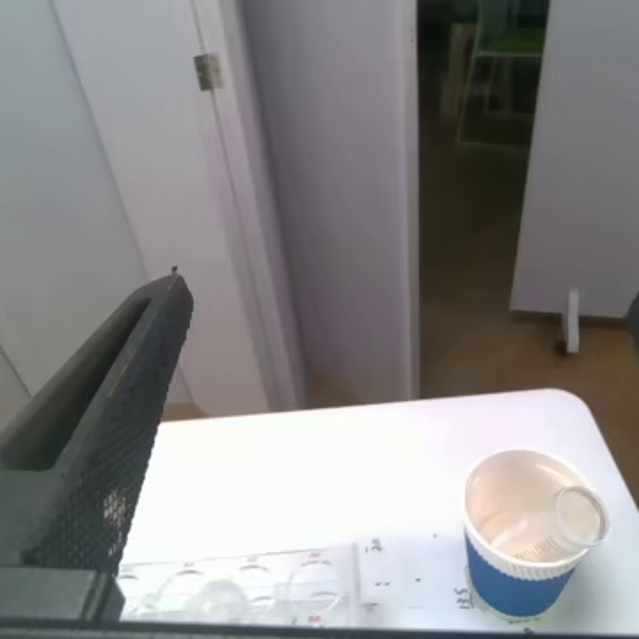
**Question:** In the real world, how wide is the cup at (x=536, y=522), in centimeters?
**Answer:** ~7 cm.

